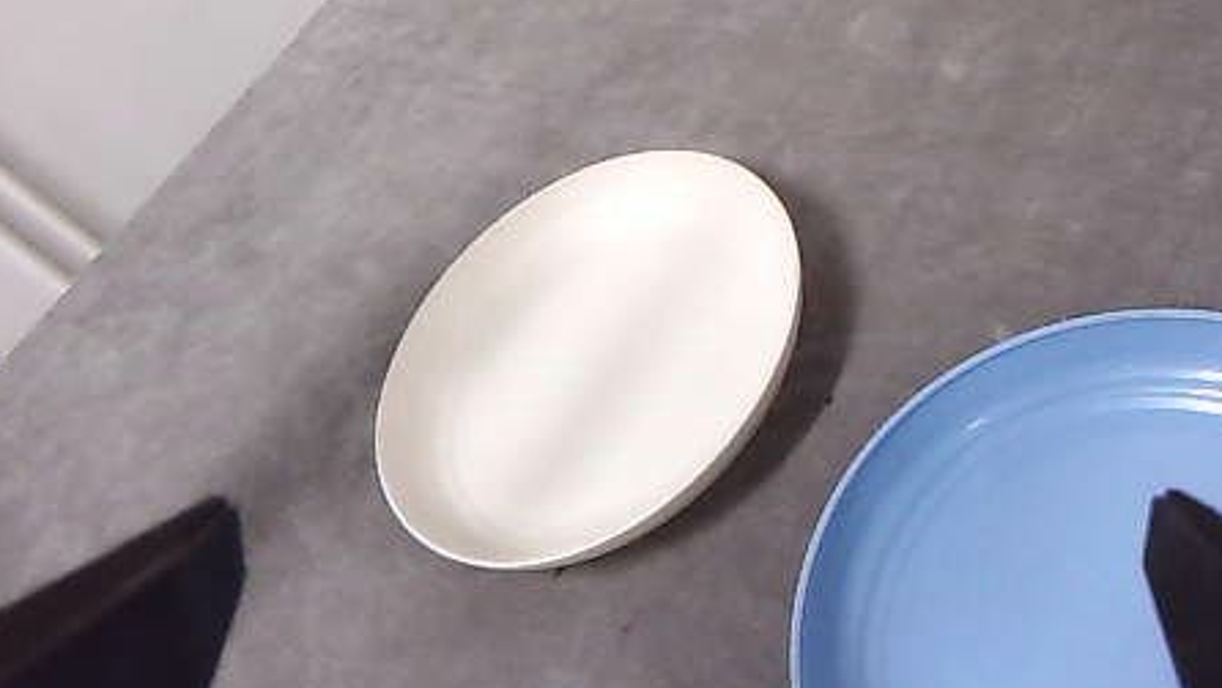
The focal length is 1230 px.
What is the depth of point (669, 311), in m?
0.509
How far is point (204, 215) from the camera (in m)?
0.769
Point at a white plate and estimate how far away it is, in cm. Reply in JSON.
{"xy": [582, 371], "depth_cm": 52.0}
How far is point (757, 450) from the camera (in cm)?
46.1
